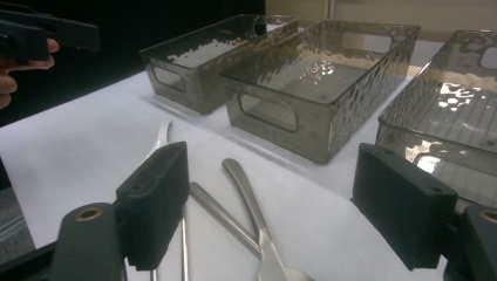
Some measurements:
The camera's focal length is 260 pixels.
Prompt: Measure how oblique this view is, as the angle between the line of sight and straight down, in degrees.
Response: 52°.

